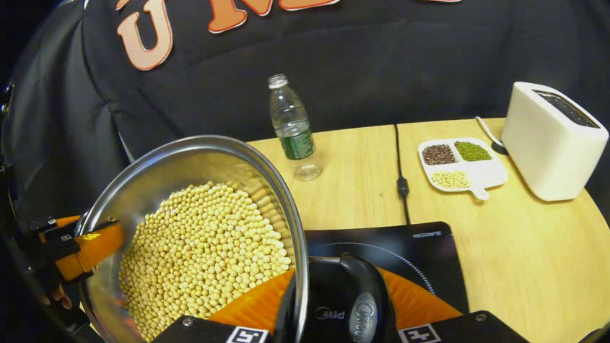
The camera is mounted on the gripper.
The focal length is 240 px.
[request] Estimate depth: the black induction cooktop at 423,250.
[reply] 22.4cm
[request] What's the camera's distance to the plastic bottle at 293,128?
[reply] 39.6cm
[request] Hey, which is nearer the camera, the spot at 414,276 or the spot at 260,81?
[reply] the spot at 414,276
